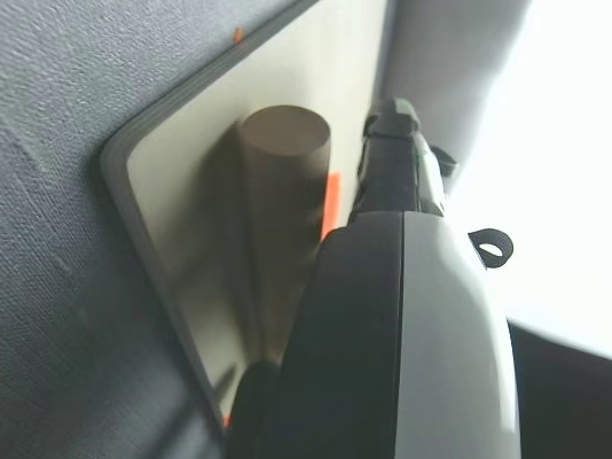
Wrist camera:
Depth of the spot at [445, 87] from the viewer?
0.339 metres
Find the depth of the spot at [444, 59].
0.322 metres
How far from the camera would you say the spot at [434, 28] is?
0.309 metres
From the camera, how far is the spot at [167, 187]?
0.090 metres
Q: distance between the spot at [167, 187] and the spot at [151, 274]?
0.024 metres
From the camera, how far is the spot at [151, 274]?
0.098 metres
